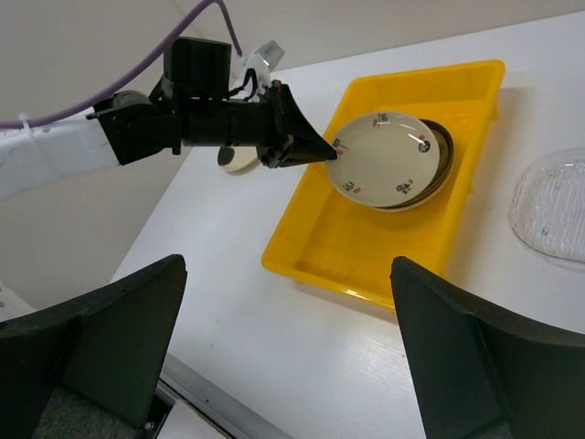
Question: How far does the surface at (450, 352) sit from the surface at (114, 136)?
Options: 2.2 inches | 4.2 inches | 7.7 inches | 14.3 inches
Answer: 14.3 inches

Question: How much further from the lens than the surface at (114, 136) is the surface at (350, 126)?
Options: 13.6 inches | 9.7 inches | 19.1 inches | 6.9 inches
Answer: 6.9 inches

Question: Please verify whether the lens is less than 20 inches from the surface at (384, 350).
Options: Yes | No
Answer: Yes

